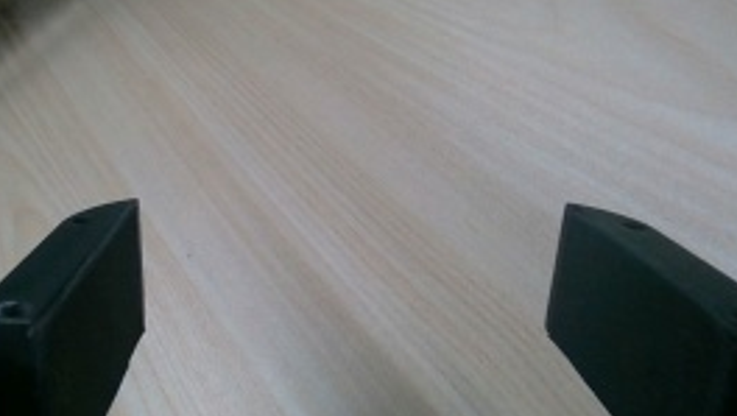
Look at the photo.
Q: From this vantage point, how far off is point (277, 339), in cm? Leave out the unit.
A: 15.4
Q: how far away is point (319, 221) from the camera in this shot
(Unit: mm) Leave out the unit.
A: 169
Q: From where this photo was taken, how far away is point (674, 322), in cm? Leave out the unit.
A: 7.7
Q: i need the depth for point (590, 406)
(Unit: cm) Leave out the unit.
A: 13.2
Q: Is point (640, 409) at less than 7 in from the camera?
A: yes
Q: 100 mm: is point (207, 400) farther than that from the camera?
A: yes
